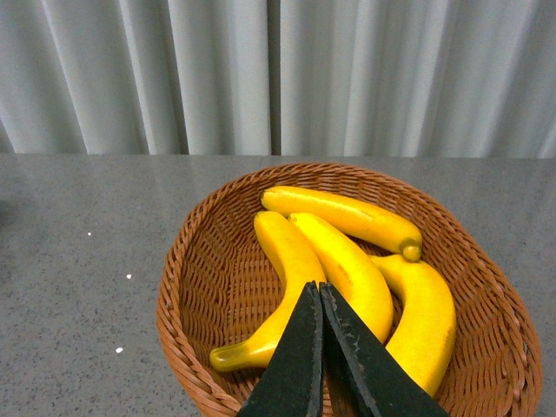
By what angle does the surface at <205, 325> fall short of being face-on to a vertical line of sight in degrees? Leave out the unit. 57
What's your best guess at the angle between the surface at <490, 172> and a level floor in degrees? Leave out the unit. 0
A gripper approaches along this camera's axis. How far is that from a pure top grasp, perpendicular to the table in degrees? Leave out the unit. 59
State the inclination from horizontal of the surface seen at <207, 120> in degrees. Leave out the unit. 88
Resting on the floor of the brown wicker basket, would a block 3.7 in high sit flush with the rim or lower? no
